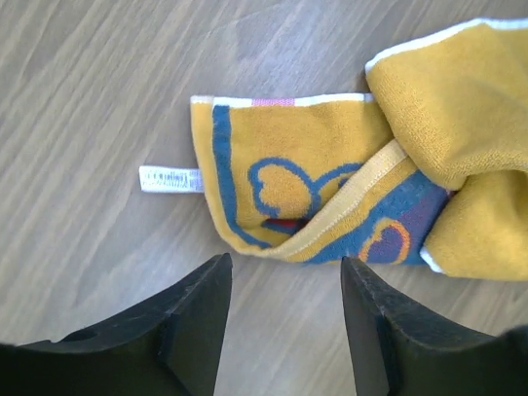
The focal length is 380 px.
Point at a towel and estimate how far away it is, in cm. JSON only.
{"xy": [468, 168], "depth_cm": 21.8}
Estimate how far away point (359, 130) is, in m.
0.256
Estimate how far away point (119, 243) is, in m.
0.245
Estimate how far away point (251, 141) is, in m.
0.243
